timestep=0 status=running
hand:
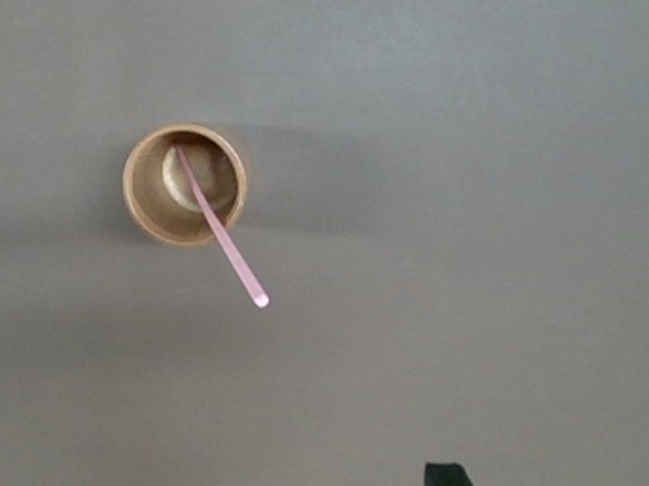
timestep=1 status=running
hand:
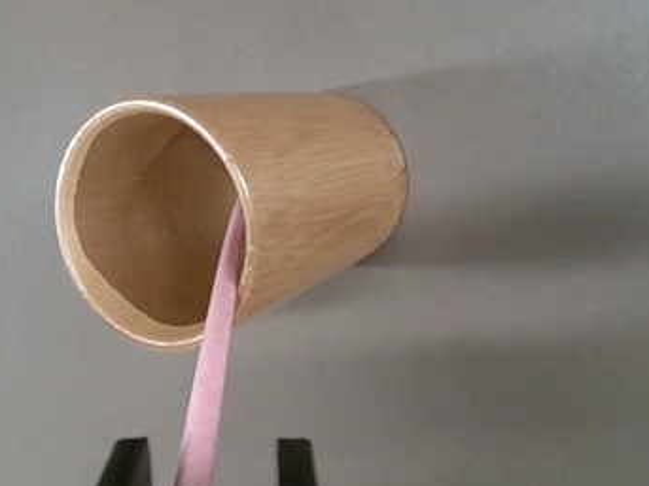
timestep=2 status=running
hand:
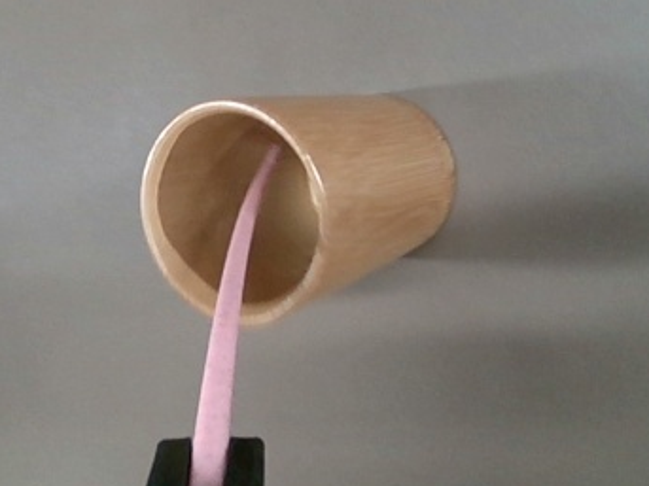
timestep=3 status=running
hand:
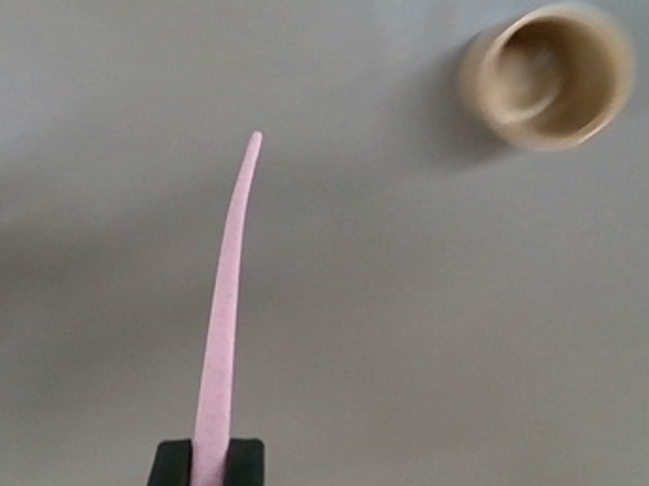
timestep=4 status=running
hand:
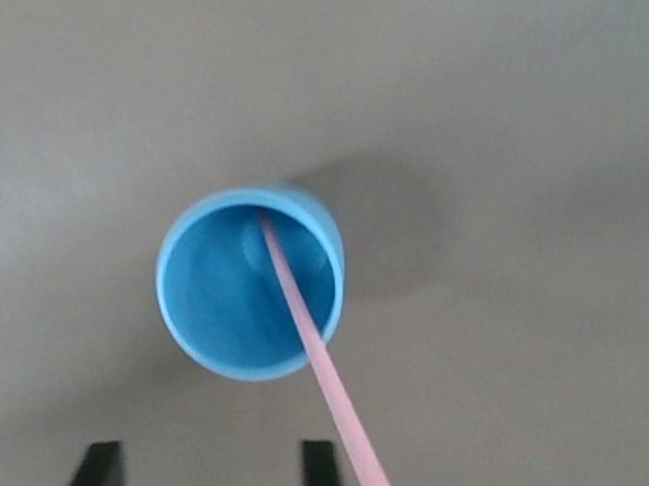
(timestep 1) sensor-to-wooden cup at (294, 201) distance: 9.4 in
